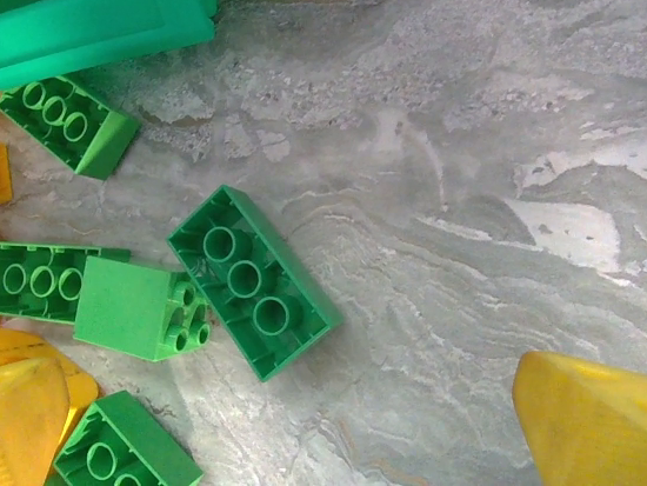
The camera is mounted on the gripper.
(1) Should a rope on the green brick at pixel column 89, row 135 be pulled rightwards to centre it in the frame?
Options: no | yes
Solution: yes
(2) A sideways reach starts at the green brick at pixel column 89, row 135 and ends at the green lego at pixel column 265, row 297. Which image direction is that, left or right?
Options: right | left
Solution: right
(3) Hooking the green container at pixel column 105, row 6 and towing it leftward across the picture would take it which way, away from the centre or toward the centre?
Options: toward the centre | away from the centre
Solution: away from the centre
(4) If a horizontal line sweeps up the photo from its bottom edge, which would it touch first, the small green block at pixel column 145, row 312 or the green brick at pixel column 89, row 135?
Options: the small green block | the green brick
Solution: the small green block
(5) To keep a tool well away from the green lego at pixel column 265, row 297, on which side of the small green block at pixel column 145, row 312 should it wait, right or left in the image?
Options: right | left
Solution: left
